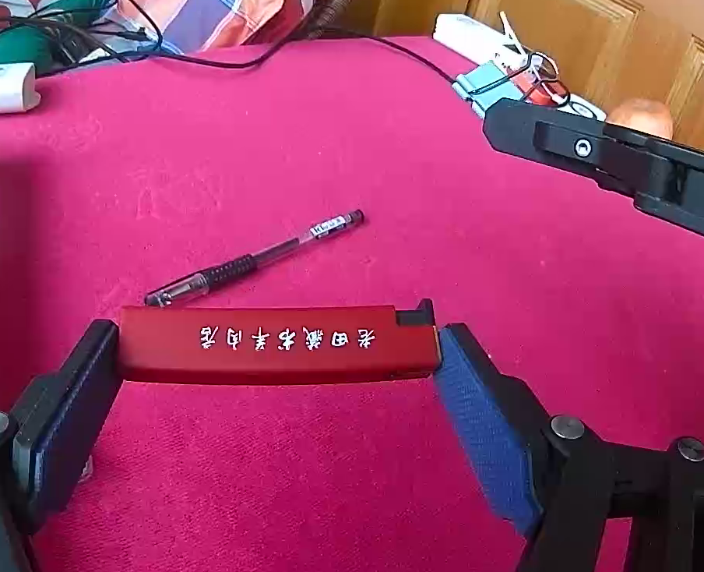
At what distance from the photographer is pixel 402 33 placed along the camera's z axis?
71.5 cm

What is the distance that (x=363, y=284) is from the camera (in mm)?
271

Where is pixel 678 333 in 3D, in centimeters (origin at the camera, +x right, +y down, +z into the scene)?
(25.7, 4.8, 31.1)

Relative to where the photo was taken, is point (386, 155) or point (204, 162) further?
point (386, 155)

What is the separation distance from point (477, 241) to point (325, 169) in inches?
4.72

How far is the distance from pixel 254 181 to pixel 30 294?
163mm

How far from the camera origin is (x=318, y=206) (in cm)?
30.8

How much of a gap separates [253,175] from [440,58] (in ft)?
1.240

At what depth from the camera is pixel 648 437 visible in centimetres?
24.2

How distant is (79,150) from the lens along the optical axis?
0.286 m

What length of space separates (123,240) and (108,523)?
0.514 feet

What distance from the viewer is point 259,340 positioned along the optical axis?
113 millimetres

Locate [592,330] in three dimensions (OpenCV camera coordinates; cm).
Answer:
(16.1, 3.5, 29.1)

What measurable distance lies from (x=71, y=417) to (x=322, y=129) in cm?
33.6

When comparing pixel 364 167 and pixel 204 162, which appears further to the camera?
pixel 364 167

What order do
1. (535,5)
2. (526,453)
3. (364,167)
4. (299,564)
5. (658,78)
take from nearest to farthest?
(526,453)
(299,564)
(364,167)
(658,78)
(535,5)

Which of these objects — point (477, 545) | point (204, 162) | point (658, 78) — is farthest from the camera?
point (658, 78)

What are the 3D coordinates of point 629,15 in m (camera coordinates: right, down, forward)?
(0.373, -0.317, 0.466)

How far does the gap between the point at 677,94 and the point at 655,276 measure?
284 mm

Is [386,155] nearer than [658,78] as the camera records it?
Yes

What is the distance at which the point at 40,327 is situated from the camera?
19.4 cm

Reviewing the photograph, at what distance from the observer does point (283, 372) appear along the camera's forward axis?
11.1cm

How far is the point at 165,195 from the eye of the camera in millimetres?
279
